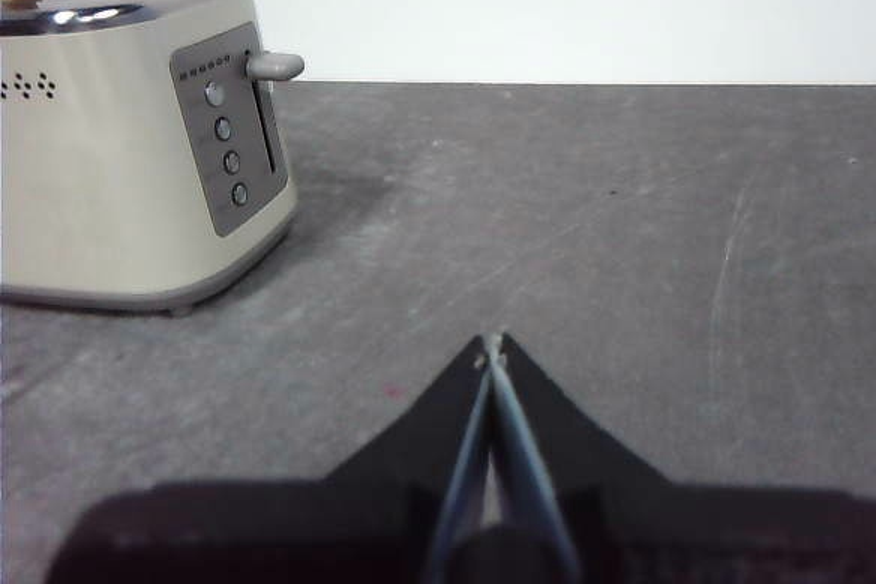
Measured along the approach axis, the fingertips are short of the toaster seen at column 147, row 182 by 9.2 inches.
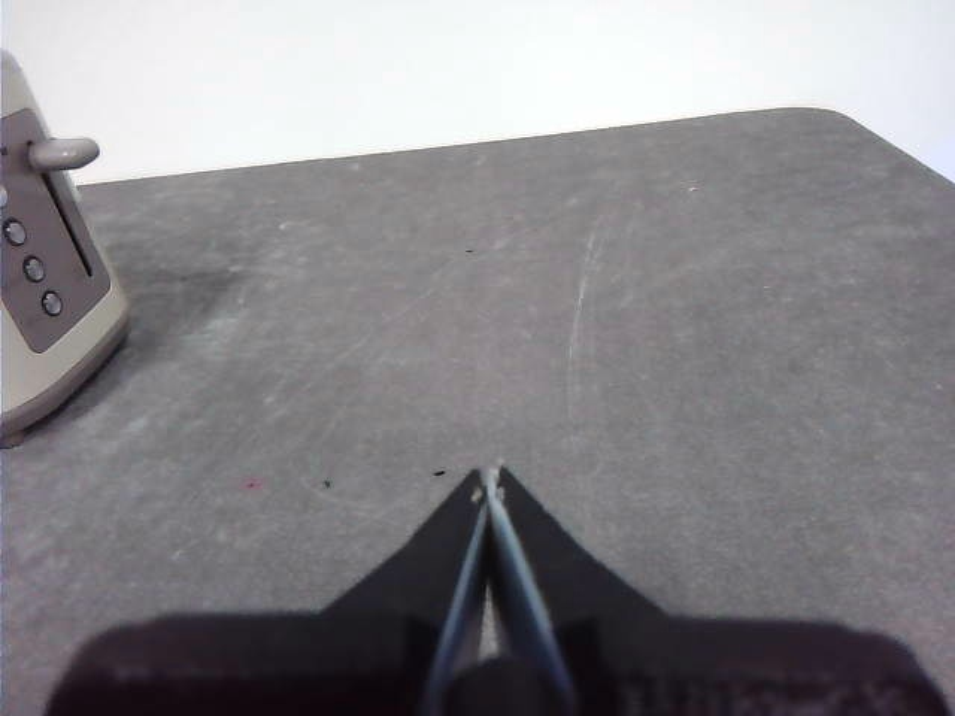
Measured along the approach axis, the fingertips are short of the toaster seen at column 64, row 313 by 9.9 inches.
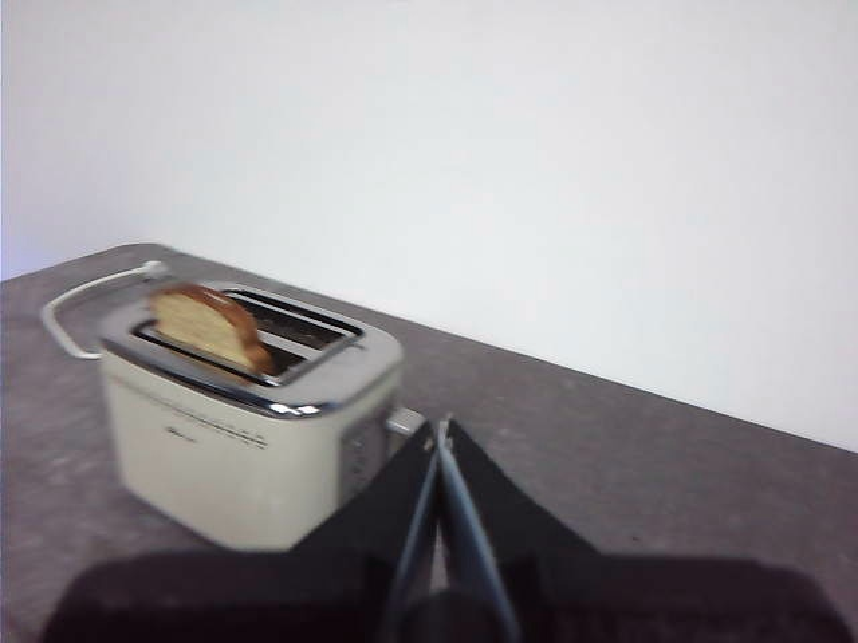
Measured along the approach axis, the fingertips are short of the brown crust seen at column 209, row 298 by 13.0 inches.
